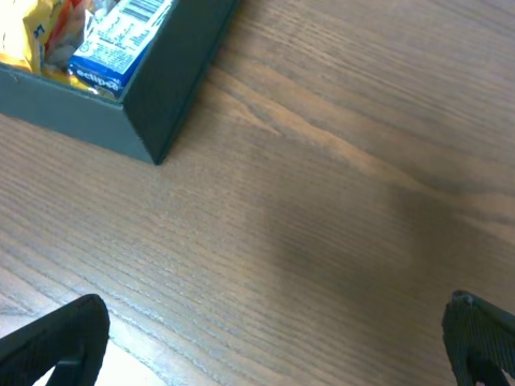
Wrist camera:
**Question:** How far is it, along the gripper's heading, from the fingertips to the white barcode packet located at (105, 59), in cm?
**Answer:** Approximately 13.6 centimeters.

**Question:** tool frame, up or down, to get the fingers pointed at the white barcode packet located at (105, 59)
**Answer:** Up.

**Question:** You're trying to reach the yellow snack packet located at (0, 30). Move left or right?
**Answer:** Left.

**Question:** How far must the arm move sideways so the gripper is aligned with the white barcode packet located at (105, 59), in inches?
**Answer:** 3.7 inches to the left.

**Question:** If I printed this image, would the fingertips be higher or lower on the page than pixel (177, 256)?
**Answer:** Lower.

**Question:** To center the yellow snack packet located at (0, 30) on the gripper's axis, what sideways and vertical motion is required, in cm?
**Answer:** 14.9 centimeters to the left / 7.3 centimeters up.

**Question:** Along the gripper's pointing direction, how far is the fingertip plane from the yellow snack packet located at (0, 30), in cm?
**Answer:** Approximately 13.4 centimeters.

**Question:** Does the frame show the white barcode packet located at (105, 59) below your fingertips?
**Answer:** No.

